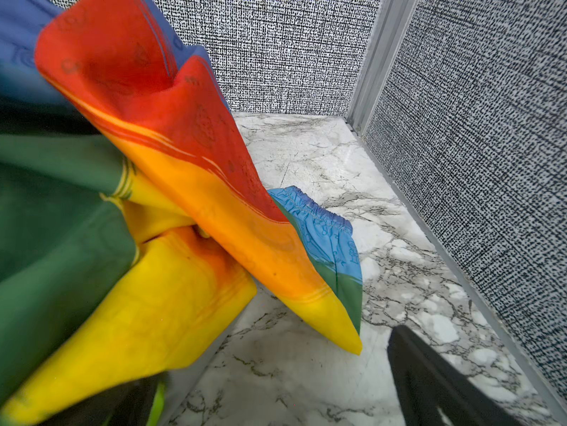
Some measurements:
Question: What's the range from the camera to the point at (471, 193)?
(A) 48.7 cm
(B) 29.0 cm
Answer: B

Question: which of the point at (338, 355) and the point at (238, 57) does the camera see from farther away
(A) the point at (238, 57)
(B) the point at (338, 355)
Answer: A

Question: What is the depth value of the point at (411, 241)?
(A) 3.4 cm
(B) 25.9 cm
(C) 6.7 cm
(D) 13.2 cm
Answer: B

